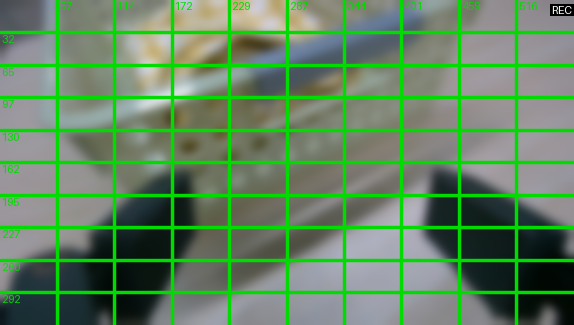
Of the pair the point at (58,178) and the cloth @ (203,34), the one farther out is the point at (58,178).
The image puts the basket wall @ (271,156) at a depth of 14.7 cm.
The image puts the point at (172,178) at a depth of 8.8 cm.
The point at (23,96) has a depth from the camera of 27.2 cm.
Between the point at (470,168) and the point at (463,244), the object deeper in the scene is the point at (470,168).
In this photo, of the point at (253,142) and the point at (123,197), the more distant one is the point at (123,197).
